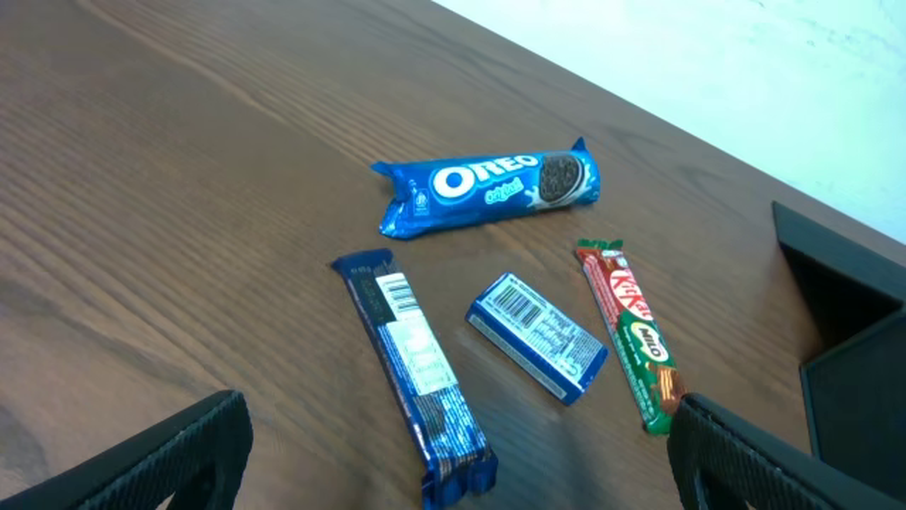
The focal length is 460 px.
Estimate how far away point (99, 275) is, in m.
0.229
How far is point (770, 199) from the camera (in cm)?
50.9
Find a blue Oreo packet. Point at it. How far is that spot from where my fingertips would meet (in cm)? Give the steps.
Where the fingertips would meet: pixel (453, 418), depth ≈ 9.5 cm
Blue Oreo packet: pixel (460, 191), depth ≈ 29.8 cm
Forward = object depth - fingertip depth = 29.8 - 9.5 = 20.3 cm
Right of the fingertips ≈ 0.3 cm
Down from the fingertips ≈ -7.5 cm
Total distance = √(forward² + right² + down²) = √(20.3² + 0.3² + (-7.5)²) = 21.6 cm
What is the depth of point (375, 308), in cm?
24.2
